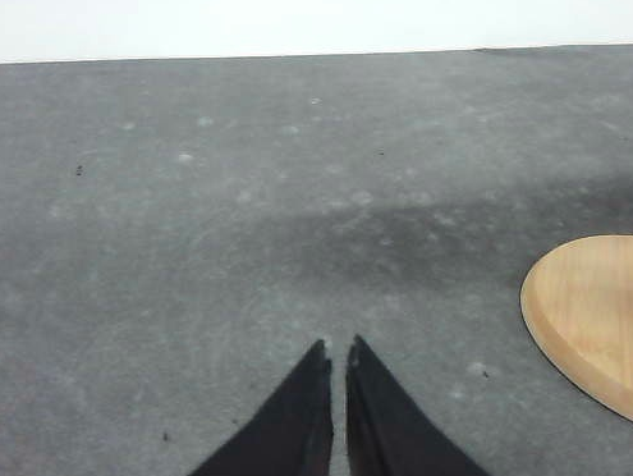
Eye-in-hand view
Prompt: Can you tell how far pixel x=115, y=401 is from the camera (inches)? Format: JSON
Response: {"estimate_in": 10.5}

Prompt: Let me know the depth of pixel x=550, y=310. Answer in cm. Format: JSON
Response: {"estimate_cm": 30.3}

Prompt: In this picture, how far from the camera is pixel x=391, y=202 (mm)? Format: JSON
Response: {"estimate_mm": 419}

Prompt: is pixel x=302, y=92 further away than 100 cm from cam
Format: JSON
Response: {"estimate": false}

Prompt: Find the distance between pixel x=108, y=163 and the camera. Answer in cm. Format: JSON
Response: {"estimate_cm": 46.3}

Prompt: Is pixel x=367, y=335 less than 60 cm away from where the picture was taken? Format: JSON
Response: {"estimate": true}

